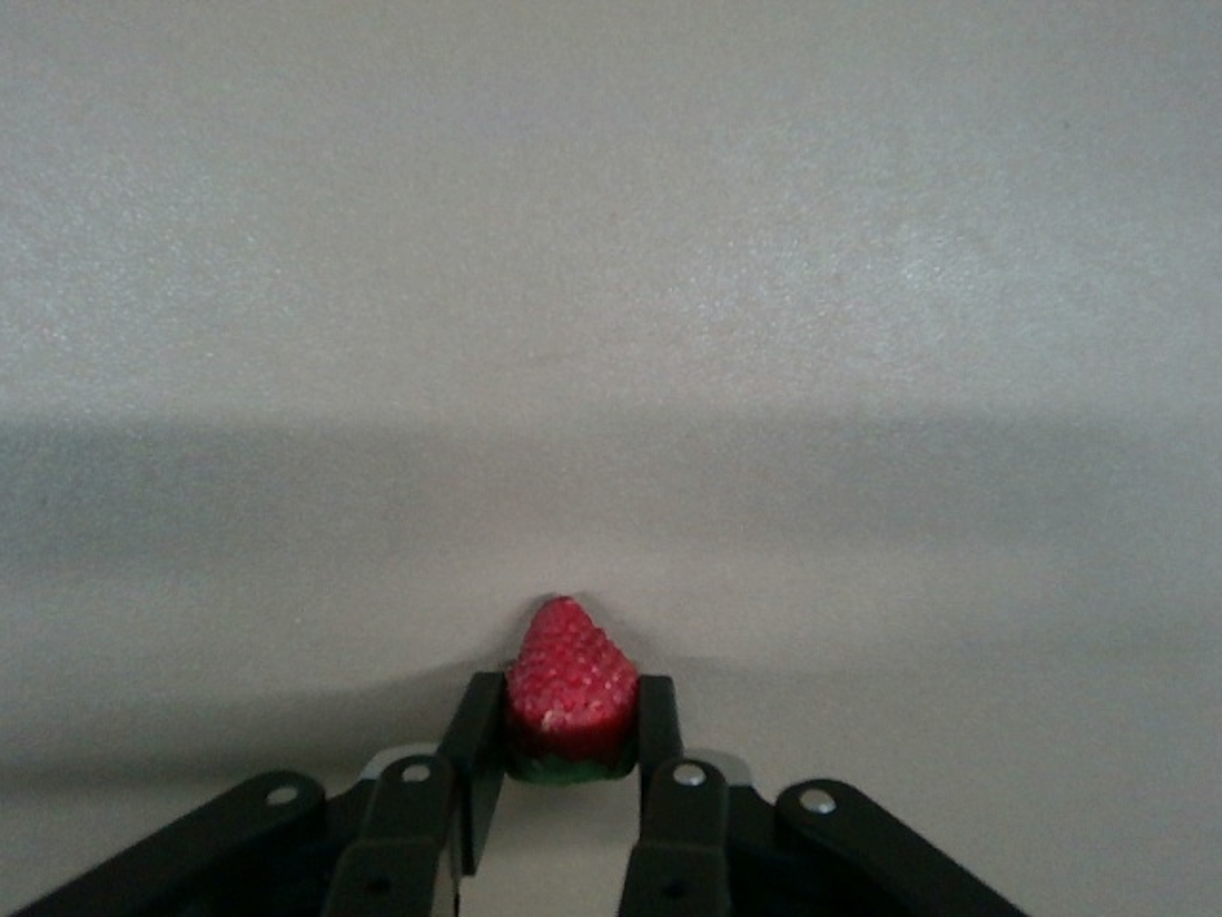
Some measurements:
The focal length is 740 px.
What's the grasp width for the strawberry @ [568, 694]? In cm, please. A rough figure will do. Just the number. 3
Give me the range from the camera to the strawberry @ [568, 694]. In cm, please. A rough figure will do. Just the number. 14
